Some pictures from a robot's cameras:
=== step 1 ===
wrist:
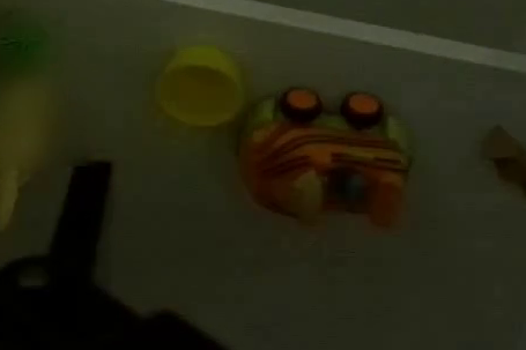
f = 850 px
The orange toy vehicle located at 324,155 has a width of 78mm.
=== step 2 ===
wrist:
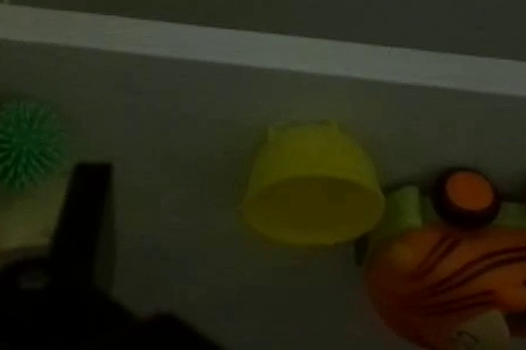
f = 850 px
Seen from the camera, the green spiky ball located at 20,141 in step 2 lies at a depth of 349mm.
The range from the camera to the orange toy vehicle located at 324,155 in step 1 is 575mm.
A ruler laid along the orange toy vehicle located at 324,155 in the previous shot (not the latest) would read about 121mm.
